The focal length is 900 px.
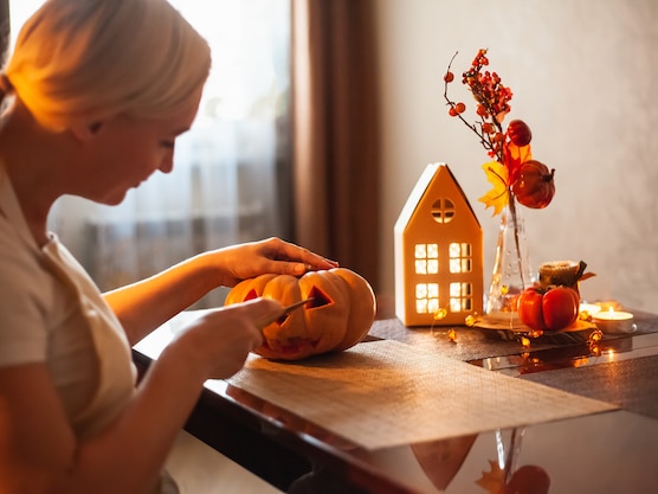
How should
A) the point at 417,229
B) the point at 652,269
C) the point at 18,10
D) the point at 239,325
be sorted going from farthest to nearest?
1. the point at 18,10
2. the point at 652,269
3. the point at 417,229
4. the point at 239,325

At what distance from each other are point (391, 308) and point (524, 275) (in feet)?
0.99

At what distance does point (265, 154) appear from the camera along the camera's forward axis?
134 inches

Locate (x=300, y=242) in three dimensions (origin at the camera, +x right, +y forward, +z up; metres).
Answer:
(-0.11, 3.54, 0.02)

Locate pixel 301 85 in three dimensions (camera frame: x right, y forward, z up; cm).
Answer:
(-11, 343, 61)

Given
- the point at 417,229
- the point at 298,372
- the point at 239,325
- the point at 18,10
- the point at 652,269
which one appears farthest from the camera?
the point at 18,10

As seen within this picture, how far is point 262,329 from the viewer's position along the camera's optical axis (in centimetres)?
119

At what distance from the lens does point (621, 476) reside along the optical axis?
2.73 ft

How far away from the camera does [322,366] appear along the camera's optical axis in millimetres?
1269

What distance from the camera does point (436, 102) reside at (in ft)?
10.7

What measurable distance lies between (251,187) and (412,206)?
6.27ft

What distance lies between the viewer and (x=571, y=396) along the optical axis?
3.57 feet

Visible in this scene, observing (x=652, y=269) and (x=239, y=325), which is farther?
(x=652, y=269)

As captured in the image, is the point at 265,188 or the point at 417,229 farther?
the point at 265,188

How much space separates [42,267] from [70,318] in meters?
0.06

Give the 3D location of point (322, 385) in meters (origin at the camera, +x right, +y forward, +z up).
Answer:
(-0.01, 1.16, -0.18)

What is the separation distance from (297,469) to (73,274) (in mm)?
340

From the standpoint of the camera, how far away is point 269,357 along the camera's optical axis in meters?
1.31

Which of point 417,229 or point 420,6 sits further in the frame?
point 420,6

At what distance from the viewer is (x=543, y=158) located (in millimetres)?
2784

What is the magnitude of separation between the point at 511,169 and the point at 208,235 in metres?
1.98

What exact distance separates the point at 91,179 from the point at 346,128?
259cm

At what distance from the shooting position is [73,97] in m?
0.89
